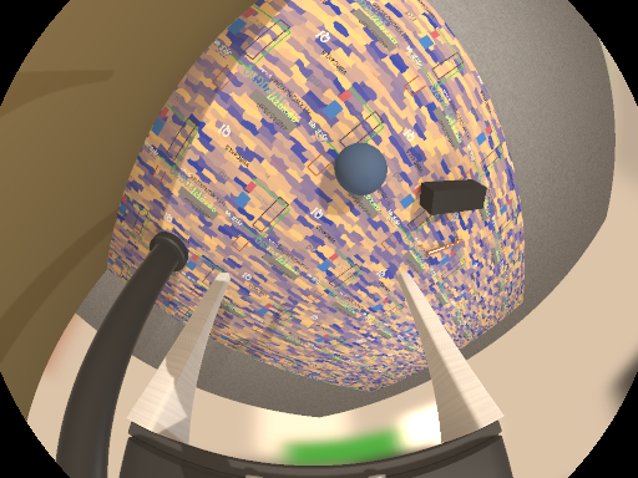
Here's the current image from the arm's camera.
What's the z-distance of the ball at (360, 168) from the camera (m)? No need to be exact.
0.25
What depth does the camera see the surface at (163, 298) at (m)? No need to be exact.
0.45
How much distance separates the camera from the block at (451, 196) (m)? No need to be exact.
0.30
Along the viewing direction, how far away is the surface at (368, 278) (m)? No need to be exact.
0.45
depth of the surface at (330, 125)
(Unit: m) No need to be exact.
0.28
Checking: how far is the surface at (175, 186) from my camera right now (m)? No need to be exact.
0.30
